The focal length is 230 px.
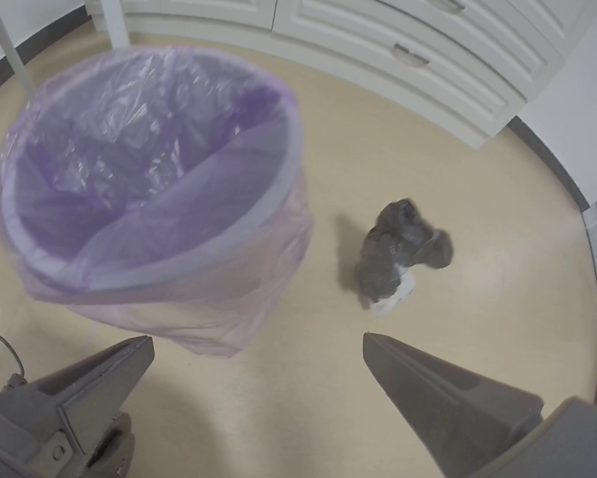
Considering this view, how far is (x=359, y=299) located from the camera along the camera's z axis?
0.385 metres

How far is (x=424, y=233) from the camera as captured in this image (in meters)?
0.272

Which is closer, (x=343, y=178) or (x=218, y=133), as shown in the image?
(x=218, y=133)

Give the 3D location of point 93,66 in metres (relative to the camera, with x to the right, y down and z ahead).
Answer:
(-0.187, -0.165, 0.126)

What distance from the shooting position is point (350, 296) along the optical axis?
38.3 cm

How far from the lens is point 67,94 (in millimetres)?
118

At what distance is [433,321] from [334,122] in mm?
491

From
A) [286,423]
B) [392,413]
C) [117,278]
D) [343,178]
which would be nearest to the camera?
[117,278]

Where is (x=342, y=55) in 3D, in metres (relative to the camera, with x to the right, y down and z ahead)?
(0.153, -0.537, 0.566)

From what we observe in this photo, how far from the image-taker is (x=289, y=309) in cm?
34.6

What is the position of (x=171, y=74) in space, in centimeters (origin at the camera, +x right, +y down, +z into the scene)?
(-11.6, -15.8, 16.4)

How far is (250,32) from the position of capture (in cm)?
54.2

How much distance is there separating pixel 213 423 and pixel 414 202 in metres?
0.565

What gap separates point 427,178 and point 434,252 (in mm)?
368

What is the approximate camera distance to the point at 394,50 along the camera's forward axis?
509 mm

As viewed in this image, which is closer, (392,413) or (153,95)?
(153,95)

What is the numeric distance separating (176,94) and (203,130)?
0.156 ft

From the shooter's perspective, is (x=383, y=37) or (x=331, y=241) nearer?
(x=331, y=241)

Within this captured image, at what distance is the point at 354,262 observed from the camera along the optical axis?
0.408 metres

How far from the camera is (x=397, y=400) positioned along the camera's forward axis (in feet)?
0.243

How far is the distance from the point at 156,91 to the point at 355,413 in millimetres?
501

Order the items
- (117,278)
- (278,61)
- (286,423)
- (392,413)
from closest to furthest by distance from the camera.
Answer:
1. (117,278)
2. (286,423)
3. (392,413)
4. (278,61)

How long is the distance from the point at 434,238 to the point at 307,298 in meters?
0.201
